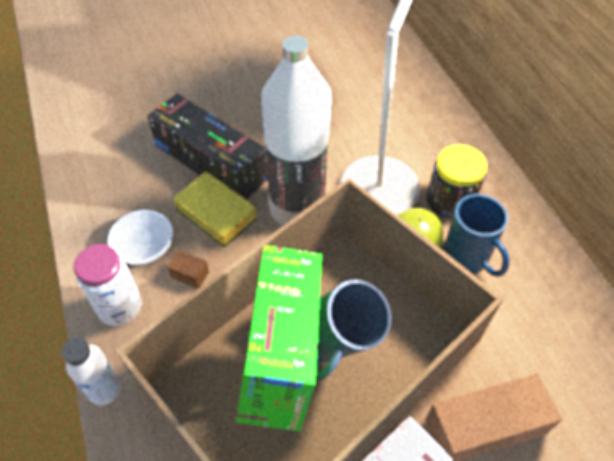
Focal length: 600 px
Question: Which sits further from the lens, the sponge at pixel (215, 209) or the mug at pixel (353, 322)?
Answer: the sponge

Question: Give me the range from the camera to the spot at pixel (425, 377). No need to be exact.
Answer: 67 cm

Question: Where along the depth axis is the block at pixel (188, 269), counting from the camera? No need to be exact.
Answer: 85 cm

